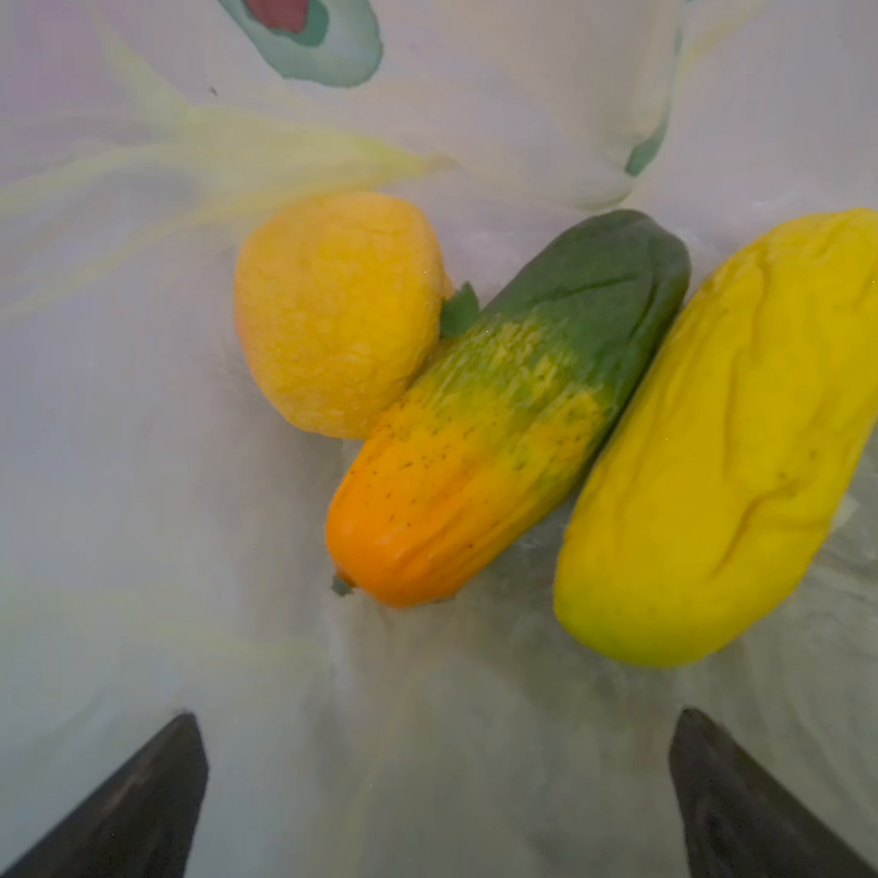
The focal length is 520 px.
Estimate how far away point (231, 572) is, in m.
0.167
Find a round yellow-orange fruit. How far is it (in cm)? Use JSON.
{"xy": [338, 314], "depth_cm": 12.5}
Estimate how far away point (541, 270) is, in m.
0.130
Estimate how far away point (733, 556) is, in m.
0.096
